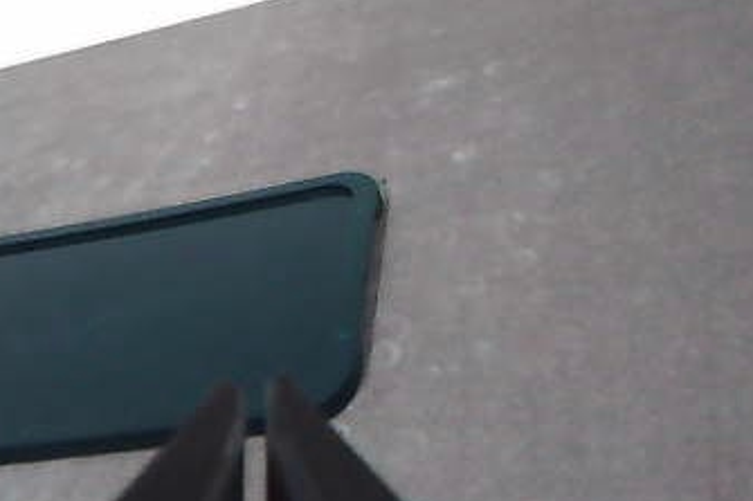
[request] From the wrist camera, does the black tray @ (x=109, y=320) show up left or right of the gripper?
[reply] left
[request] Question for the scene: gripper goes 0.1 metres ahead in its facing direction — is the black tray @ (x=109, y=320) still beyond it?
[reply] yes
